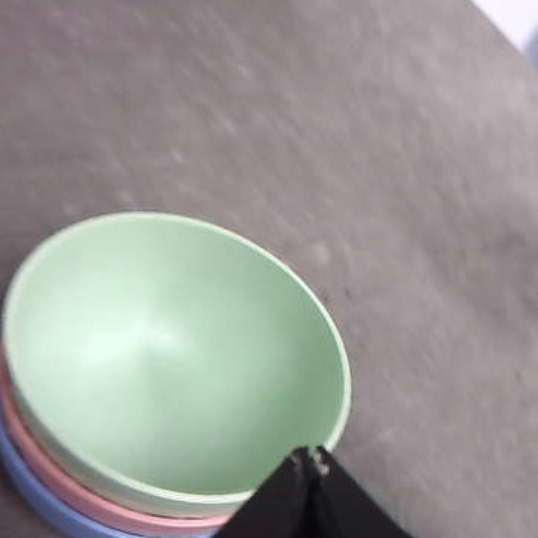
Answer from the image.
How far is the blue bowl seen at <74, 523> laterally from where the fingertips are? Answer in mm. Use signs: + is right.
-98

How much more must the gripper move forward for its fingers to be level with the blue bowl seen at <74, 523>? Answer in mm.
124

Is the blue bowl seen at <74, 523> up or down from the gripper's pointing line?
down

